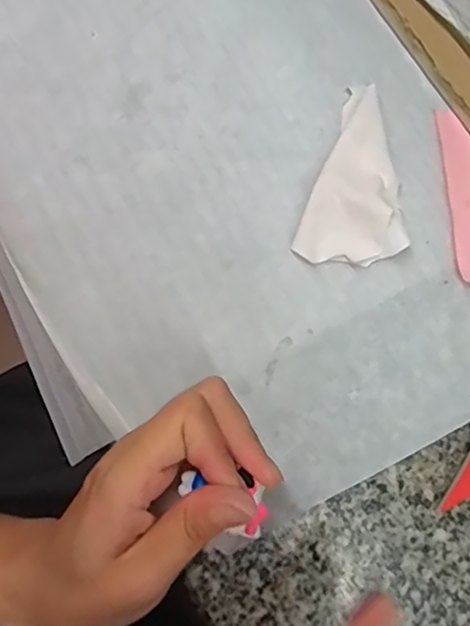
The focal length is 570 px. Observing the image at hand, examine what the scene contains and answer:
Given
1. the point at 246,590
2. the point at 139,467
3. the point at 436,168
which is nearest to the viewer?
the point at 139,467

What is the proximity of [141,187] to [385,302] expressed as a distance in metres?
0.139

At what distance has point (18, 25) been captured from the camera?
320mm

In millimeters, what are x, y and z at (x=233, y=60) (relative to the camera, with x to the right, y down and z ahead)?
(-1, -142, 314)

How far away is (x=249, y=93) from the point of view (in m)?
0.308

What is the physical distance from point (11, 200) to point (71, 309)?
6.7 centimetres

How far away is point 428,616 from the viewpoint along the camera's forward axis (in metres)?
0.254

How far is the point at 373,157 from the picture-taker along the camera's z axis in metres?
0.287

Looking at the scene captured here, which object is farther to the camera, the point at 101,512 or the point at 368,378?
the point at 368,378

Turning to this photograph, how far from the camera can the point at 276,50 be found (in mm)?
315

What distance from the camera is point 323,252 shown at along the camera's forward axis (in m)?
0.283

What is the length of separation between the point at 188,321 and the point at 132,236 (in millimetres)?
53

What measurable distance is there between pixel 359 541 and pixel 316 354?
8.7 cm

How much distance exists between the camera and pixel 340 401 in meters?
0.273

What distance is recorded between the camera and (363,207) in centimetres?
27.8

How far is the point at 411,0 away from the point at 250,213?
0.148 metres

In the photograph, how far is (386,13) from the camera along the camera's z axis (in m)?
0.308

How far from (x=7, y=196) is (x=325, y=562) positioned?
23.5 centimetres

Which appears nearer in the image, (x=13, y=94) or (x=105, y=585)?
(x=105, y=585)

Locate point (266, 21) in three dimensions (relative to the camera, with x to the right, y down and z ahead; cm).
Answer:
(1.8, -16.8, 31.9)

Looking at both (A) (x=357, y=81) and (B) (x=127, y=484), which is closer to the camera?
(B) (x=127, y=484)

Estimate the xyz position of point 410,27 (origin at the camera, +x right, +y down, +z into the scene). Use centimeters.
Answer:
(9.7, -15.7, 30.0)

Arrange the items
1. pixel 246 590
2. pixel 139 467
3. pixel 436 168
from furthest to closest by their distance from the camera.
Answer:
pixel 436 168 > pixel 246 590 > pixel 139 467
